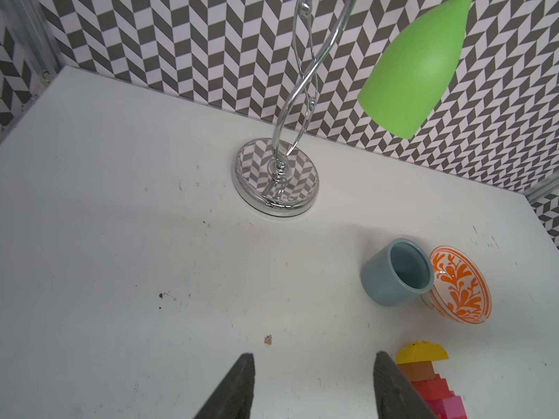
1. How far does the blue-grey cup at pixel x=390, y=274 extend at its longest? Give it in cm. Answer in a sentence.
Physically, the blue-grey cup at pixel x=390, y=274 is about 9.7 cm in length.
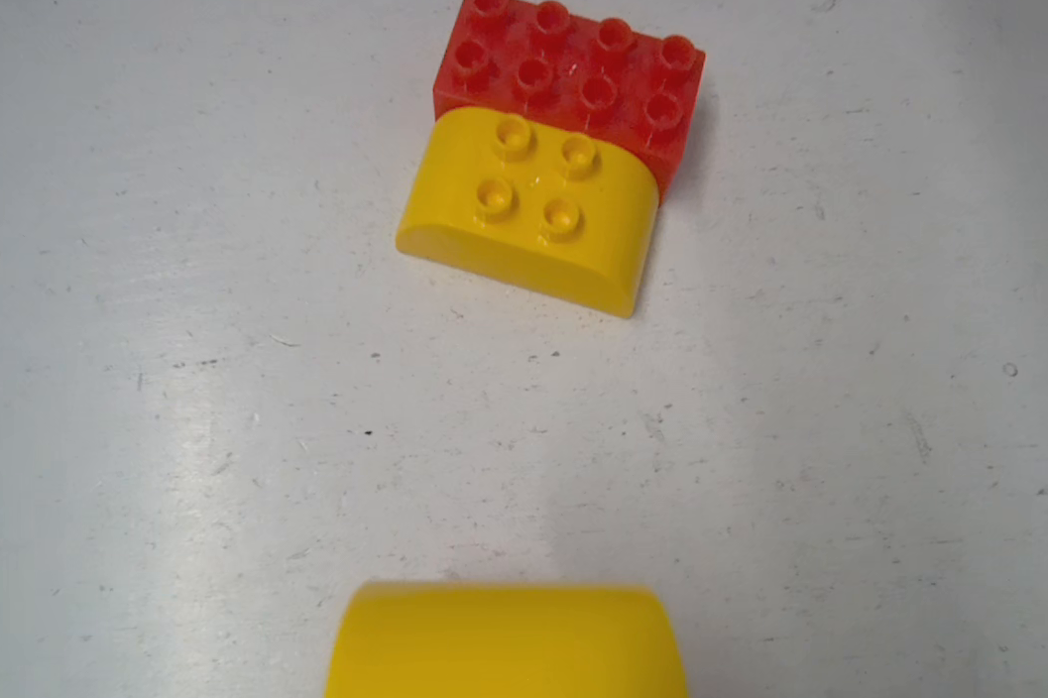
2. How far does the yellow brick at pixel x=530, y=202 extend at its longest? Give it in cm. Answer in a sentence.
Physically, the yellow brick at pixel x=530, y=202 is about 5.9 cm in length.
